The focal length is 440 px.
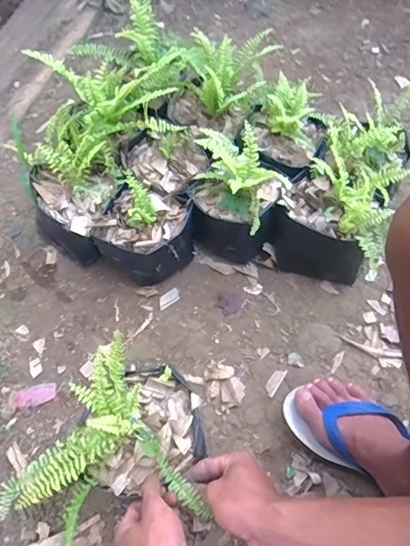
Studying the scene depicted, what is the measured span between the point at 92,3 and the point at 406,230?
120.8 cm

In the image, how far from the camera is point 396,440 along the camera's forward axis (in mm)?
569

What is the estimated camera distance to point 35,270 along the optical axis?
0.83m

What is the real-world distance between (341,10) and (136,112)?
0.74m

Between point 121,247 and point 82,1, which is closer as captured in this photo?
point 121,247

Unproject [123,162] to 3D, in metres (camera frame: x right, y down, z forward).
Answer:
(-0.146, -0.197, 0.787)

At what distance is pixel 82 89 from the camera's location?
75.5 cm

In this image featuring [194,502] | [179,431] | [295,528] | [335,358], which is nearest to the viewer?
[295,528]

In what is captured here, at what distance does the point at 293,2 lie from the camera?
1.24 m

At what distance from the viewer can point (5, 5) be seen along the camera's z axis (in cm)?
131.3

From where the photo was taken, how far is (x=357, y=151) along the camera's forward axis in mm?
702

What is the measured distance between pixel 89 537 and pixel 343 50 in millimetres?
1167

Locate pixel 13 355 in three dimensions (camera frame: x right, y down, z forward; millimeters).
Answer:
(-326, 140, 751)

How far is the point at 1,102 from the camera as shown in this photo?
3.301ft

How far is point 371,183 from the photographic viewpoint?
2.195ft

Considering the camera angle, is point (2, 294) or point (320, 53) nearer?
point (2, 294)

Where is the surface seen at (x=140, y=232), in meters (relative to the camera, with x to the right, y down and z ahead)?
(-0.106, -0.066, 0.721)

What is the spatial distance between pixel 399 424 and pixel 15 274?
2.270 feet

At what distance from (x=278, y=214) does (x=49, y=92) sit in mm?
669

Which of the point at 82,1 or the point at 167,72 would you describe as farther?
the point at 82,1

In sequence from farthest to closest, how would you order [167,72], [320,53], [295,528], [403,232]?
1. [320,53]
2. [167,72]
3. [295,528]
4. [403,232]

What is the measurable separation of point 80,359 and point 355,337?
1.476 ft

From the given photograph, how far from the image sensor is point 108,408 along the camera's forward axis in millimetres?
529
